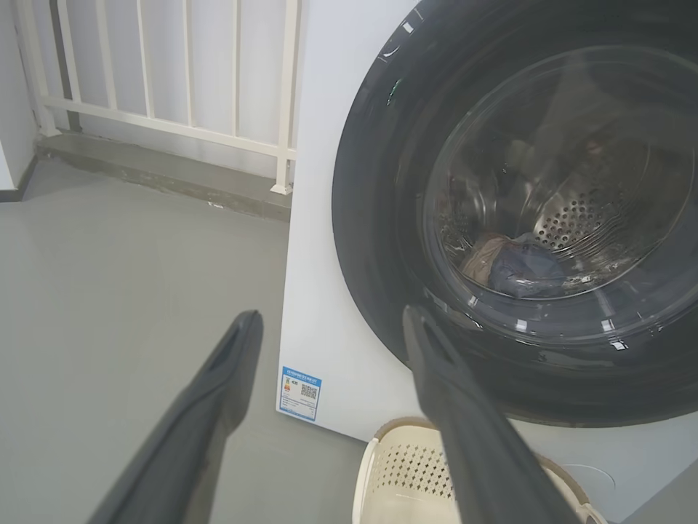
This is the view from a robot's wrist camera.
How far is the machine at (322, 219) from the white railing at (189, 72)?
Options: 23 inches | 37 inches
37 inches
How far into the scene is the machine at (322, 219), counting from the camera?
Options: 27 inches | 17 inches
17 inches
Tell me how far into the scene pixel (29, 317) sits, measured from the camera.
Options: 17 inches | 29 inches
29 inches
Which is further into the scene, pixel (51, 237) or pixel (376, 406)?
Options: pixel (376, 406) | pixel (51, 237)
pixel (51, 237)
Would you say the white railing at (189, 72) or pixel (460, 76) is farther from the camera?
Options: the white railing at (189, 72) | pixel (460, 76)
the white railing at (189, 72)
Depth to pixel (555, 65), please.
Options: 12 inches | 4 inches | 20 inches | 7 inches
12 inches
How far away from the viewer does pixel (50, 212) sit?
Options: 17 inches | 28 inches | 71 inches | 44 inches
44 inches
